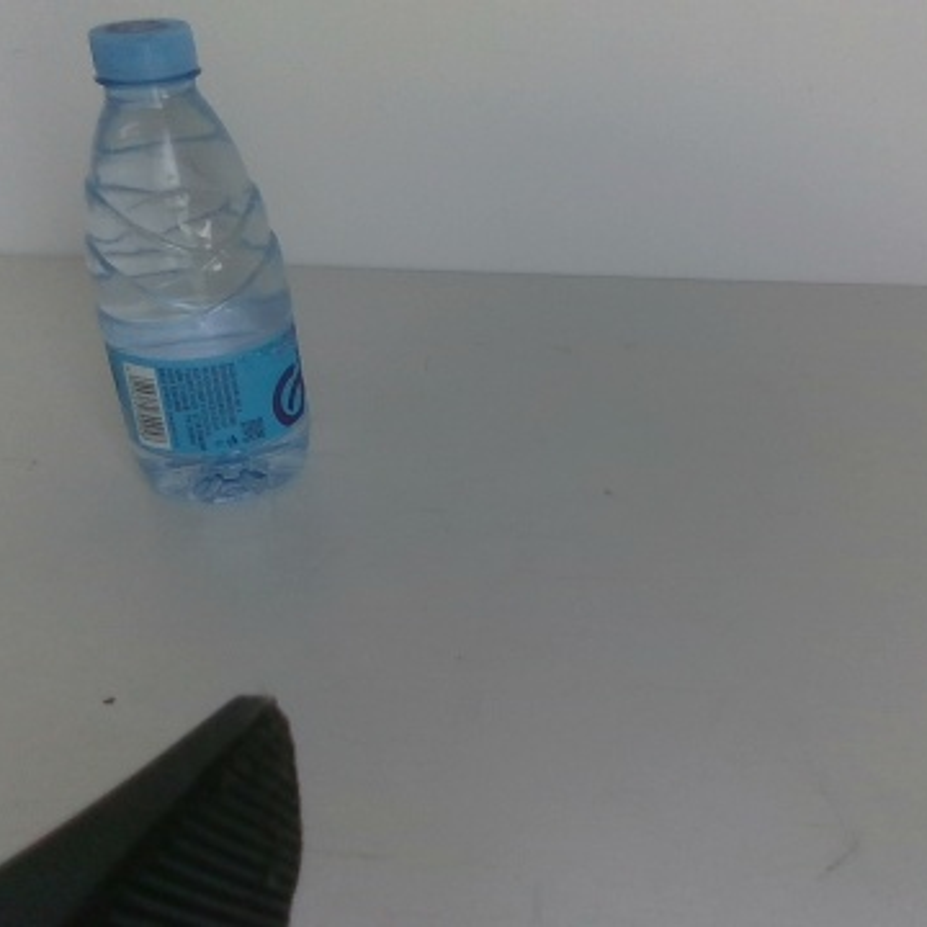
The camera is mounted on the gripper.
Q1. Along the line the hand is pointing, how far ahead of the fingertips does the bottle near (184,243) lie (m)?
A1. 0.287 m

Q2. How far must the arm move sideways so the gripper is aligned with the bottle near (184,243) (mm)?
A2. 142 mm to the left

